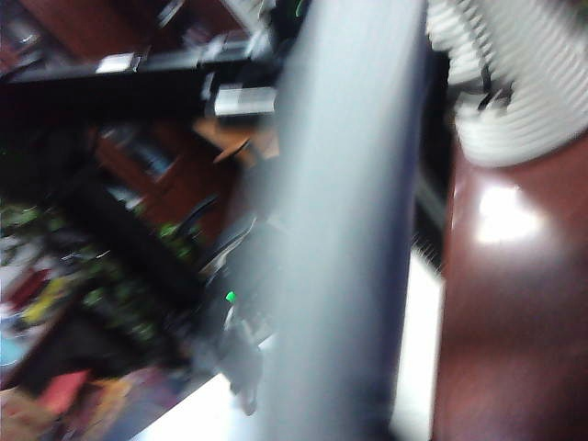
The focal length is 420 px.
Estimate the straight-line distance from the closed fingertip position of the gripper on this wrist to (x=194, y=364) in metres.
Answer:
0.449

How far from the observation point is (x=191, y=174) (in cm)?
262.2

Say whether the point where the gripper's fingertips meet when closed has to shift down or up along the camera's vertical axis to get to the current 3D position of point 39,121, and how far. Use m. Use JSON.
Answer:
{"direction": "up", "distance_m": 0.126}

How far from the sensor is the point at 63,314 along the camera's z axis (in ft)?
5.564

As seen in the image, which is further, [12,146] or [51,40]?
[51,40]

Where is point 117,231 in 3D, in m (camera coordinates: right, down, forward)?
(-0.200, 0.013, 0.459)

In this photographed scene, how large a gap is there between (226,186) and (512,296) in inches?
97.14

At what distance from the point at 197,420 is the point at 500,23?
609mm

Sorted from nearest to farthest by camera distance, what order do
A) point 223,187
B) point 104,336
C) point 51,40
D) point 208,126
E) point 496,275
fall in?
point 208,126 → point 496,275 → point 104,336 → point 51,40 → point 223,187

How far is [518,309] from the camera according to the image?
371 millimetres

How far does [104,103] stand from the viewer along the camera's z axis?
0.362m

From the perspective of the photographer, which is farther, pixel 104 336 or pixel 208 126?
pixel 104 336

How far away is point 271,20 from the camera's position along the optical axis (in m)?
0.294

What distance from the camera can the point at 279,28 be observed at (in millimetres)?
293

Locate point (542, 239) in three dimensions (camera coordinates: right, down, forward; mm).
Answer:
(234, 19, 405)

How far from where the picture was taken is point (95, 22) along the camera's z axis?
7.842 ft

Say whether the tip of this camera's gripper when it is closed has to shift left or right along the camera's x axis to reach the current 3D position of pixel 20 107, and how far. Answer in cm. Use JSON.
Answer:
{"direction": "left", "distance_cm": 24.3}

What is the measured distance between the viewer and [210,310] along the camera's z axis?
52.3 centimetres

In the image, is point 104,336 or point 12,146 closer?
point 12,146

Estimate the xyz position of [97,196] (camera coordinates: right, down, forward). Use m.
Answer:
(-0.215, -0.025, 0.449)

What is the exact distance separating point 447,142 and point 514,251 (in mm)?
259

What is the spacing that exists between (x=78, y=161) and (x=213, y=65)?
0.198 meters

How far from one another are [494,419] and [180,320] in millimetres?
340

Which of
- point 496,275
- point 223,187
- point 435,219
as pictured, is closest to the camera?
point 496,275

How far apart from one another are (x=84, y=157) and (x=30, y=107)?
72 millimetres

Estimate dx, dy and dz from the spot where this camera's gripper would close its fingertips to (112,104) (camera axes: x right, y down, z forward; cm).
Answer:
(-15.2, -13.6, 26.5)

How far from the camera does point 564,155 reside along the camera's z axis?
18.13 inches
